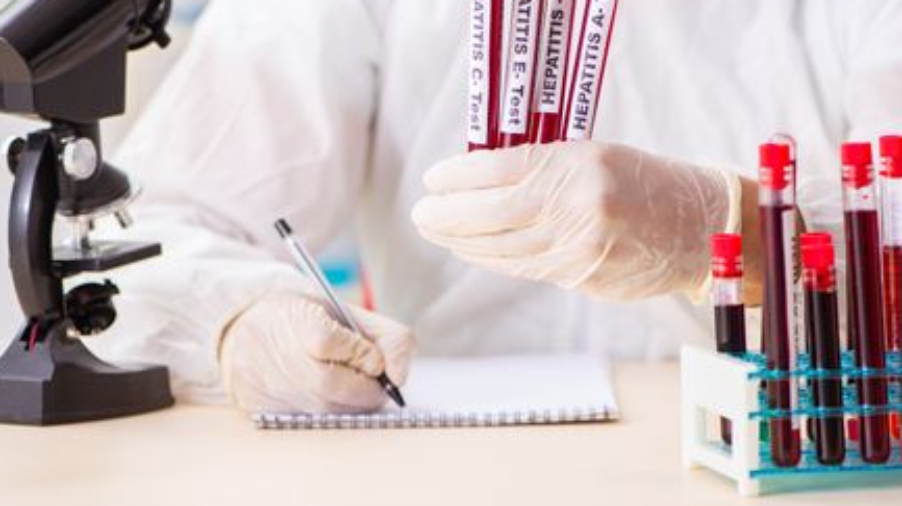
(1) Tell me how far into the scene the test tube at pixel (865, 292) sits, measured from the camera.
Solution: 1.06 m.
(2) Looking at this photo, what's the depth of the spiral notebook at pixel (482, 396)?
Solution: 1.28 m.
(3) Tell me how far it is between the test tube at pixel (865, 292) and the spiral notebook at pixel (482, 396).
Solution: 0.29 m.
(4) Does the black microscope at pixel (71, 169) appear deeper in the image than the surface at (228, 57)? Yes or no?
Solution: No.
